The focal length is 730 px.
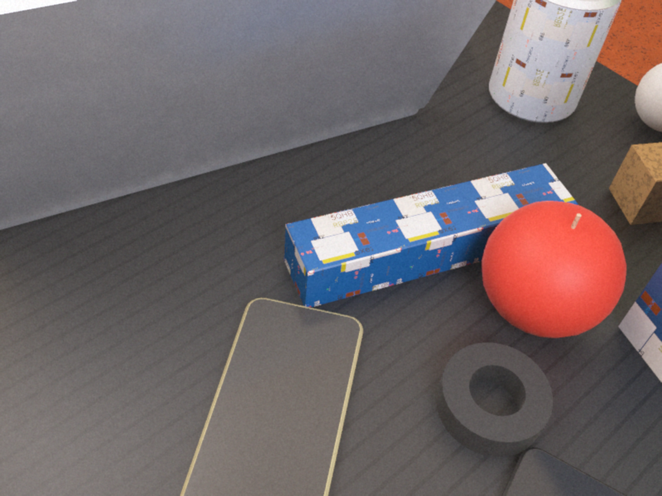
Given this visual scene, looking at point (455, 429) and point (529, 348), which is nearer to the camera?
point (455, 429)

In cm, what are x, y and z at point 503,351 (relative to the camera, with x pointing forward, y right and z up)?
(42.4, 10.1, -6.1)

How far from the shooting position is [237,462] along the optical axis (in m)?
0.380

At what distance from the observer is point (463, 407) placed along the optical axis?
1.307ft

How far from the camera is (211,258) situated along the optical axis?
0.476 meters

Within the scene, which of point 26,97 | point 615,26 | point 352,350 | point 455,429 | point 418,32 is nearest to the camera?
point 26,97

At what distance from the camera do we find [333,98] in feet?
1.630

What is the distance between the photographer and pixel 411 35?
1.503 feet

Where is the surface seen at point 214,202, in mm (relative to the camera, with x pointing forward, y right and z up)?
(508, -81, 32)

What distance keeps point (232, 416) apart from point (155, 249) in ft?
0.446

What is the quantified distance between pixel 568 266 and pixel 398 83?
7.54 inches

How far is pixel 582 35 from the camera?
52.2 cm

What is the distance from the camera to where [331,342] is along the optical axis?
43.2cm

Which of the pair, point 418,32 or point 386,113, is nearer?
point 418,32

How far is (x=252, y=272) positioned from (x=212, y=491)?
0.487 ft

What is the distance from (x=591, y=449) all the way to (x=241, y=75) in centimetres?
29.1

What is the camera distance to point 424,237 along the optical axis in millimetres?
451
